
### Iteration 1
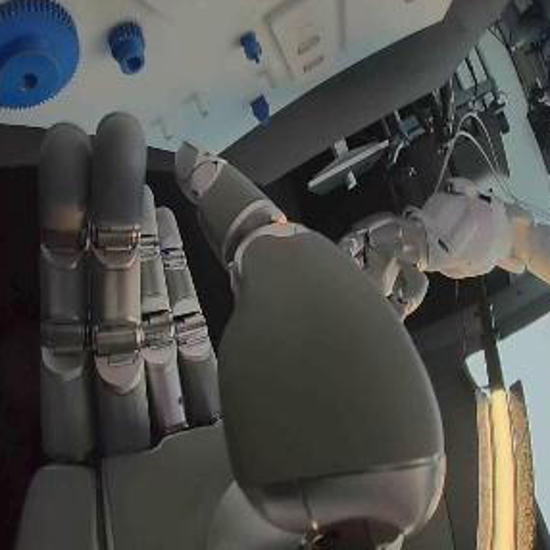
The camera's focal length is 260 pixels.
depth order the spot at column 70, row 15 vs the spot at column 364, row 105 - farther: spot at column 364, row 105

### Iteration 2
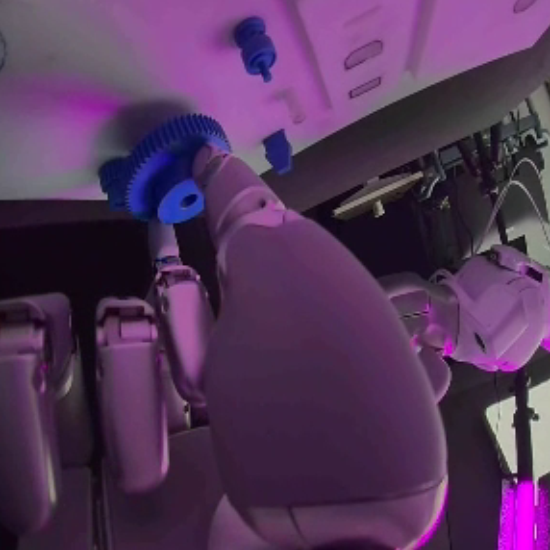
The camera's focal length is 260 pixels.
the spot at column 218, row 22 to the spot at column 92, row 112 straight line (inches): 2.5
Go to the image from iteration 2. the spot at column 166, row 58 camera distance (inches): 3.3
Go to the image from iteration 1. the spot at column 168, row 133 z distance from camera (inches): 9.8
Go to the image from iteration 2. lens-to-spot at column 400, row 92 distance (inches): 7.6
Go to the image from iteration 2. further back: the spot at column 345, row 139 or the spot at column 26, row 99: spot at column 345, row 139
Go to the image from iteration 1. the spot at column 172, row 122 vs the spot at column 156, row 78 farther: spot at column 172, row 122
